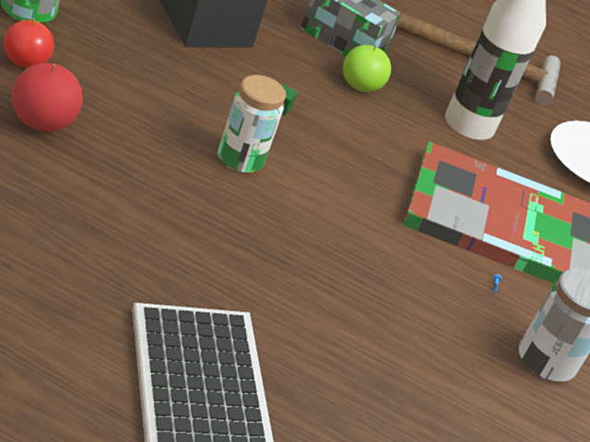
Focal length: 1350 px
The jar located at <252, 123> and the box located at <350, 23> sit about 0.37 metres from each other.
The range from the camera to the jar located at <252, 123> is 1.64 metres.
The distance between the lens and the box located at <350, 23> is 1.95 metres.
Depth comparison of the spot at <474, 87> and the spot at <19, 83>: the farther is the spot at <474, 87>.
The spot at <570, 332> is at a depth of 1.51 metres.
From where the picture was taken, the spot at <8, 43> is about 1.70 metres away.
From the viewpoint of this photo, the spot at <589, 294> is 1.51 metres away.
